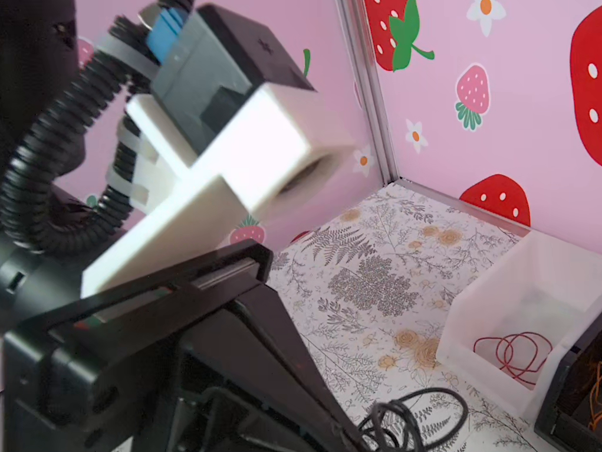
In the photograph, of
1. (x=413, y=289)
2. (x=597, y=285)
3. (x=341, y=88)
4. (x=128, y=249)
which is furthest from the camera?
(x=341, y=88)

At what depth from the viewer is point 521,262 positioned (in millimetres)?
421

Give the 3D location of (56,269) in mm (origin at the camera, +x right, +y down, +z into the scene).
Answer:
(-81, 16, 160)

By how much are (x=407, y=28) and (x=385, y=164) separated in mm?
267

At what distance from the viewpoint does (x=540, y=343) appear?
15.33 inches

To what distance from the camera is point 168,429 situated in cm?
14.1

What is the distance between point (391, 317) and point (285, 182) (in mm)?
446

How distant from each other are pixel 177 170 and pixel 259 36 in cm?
4.0

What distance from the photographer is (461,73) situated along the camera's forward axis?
0.588 metres

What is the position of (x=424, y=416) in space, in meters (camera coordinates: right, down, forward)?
(0.129, 0.187, 0.384)

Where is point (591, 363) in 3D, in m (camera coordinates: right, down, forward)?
(0.264, 0.117, 0.305)

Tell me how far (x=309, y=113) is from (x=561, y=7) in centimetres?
47.0

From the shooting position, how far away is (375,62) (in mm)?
763

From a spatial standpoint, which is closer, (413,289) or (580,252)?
(580,252)

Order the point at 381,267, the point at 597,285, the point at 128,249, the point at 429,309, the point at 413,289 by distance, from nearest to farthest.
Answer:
1. the point at 128,249
2. the point at 597,285
3. the point at 429,309
4. the point at 413,289
5. the point at 381,267

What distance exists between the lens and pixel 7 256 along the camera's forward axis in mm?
165

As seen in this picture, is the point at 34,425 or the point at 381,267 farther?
the point at 381,267

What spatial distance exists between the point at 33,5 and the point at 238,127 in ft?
0.296

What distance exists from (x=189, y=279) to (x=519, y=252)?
1.270ft

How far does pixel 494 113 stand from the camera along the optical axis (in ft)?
1.841

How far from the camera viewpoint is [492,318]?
16.72 inches

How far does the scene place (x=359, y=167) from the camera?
85.0cm

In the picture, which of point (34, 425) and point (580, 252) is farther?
point (580, 252)
